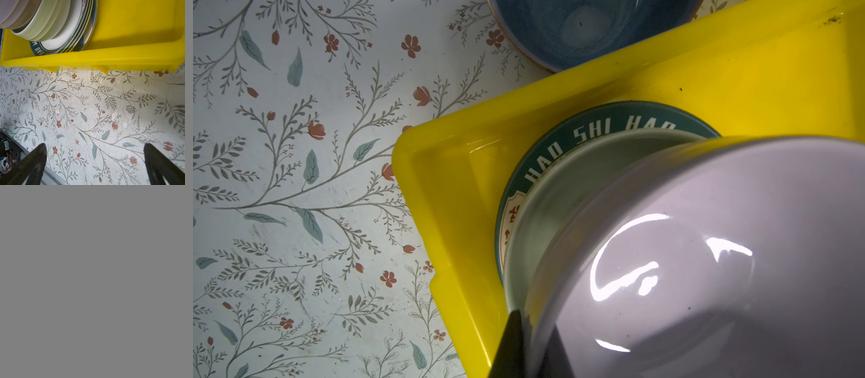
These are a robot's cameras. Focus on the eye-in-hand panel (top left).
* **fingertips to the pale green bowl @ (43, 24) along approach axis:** 15.0 centimetres.
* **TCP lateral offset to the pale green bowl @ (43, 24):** 9.0 centimetres left.
